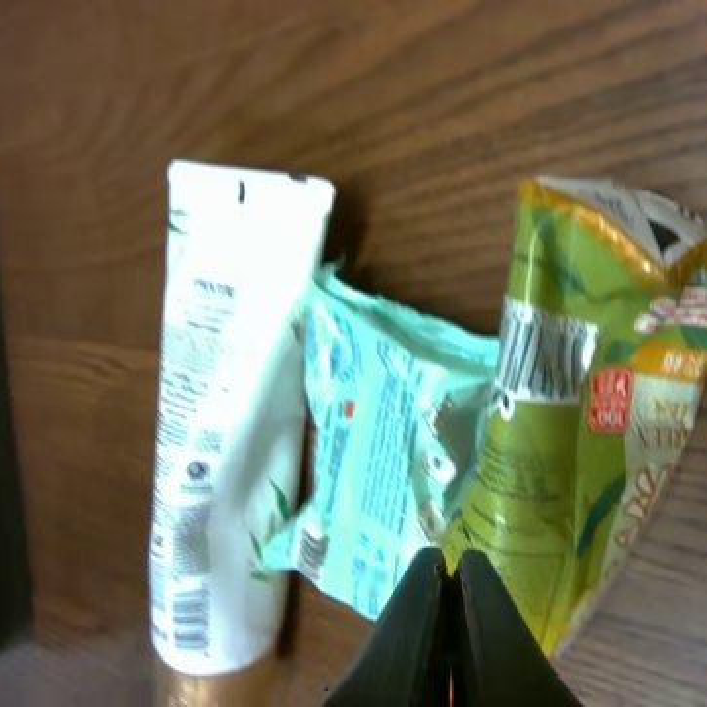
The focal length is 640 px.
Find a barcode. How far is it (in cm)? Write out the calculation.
Position in the image: (546, 340)
Endpoints: (502, 345), (588, 367)
Span in the image = sqrt((588 - 502)**2 + (367 - 345)**2) = 89 px
True span ~ 1.9 cm
Depth = focal length * true span / span in the image = 640 * 1.9 / 89 = 13.7 cm
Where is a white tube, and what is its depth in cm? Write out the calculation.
Position in the image: (246, 213)
Endpoints: (159, 414), (303, 431)
Span in the image = sqrt((303 - 159)**2 + (431 - 414)**2) = 145 px
True span ~ 5.2 cm
Depth = focal length * true span / span in the image = 640 * 5.2 / 145 = 23.0 cm
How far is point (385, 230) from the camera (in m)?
0.224
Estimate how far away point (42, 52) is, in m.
0.330
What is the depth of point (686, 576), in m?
0.181
